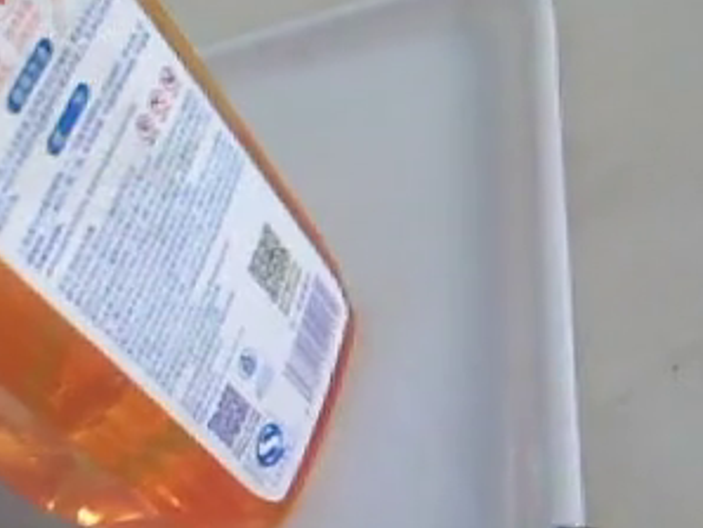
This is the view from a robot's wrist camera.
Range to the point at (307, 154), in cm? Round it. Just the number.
38
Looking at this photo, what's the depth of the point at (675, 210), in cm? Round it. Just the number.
31
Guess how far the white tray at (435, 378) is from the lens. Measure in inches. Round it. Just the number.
12
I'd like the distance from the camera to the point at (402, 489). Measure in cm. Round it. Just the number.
29
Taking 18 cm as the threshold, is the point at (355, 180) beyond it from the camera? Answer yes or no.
Yes.
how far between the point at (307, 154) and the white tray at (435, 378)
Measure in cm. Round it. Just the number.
11
